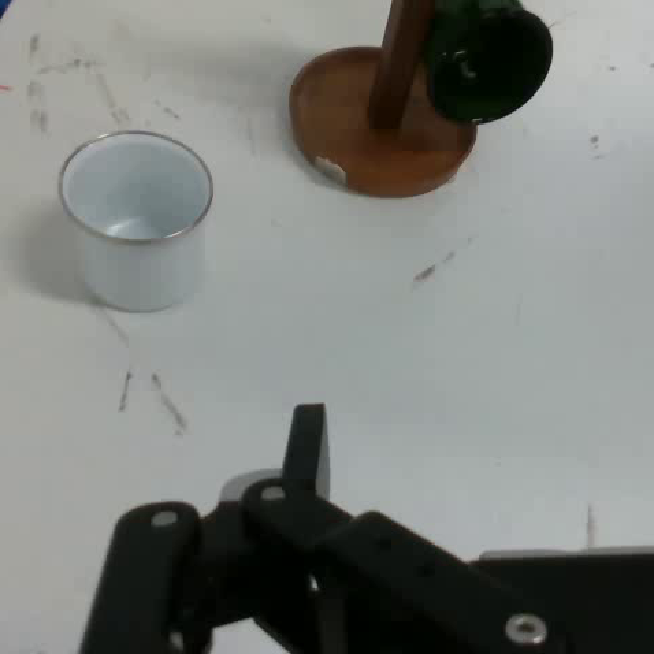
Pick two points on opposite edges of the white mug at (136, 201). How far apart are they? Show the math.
Real span ≈ 11.0 cm
Opposite edges: (136, 132), (136, 311)
Span in the image = 311 - 132 = 179 px
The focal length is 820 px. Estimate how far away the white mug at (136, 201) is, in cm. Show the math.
Distance from the camera = focal length * real span / span in the image = 820 * 11.0 / 179 = 50.4 cm
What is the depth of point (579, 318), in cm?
60.5
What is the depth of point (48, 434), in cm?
48.3
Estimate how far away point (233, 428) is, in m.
0.507
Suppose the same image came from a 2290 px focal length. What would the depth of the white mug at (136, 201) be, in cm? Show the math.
Distance from the camera = focal length * real span / span in the image = 2290 * 11.0 / 179 = 140.7 cm
